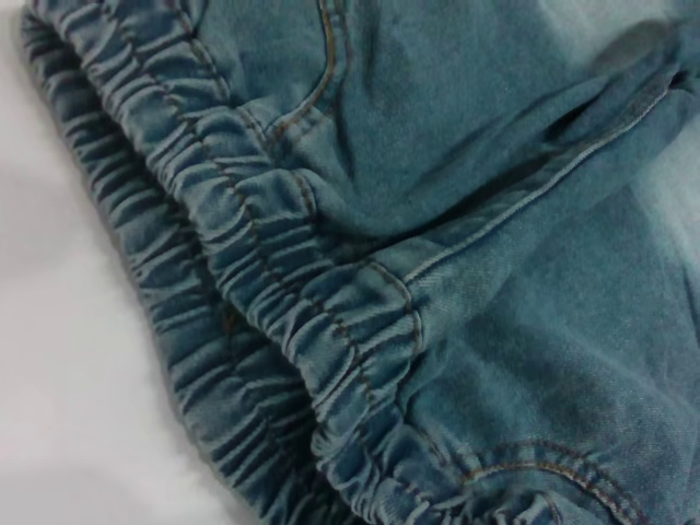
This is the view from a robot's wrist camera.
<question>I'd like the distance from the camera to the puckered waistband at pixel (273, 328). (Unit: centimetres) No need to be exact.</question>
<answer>19 centimetres</answer>
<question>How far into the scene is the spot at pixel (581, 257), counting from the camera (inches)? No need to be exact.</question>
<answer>11 inches</answer>
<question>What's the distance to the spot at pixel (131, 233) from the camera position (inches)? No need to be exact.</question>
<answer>7 inches</answer>
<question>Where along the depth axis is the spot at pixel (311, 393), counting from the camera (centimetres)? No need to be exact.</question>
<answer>18 centimetres</answer>
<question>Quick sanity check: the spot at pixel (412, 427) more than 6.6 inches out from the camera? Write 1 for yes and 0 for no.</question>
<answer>1</answer>
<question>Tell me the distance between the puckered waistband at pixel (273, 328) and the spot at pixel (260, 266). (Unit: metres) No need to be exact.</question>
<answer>0.02 metres</answer>
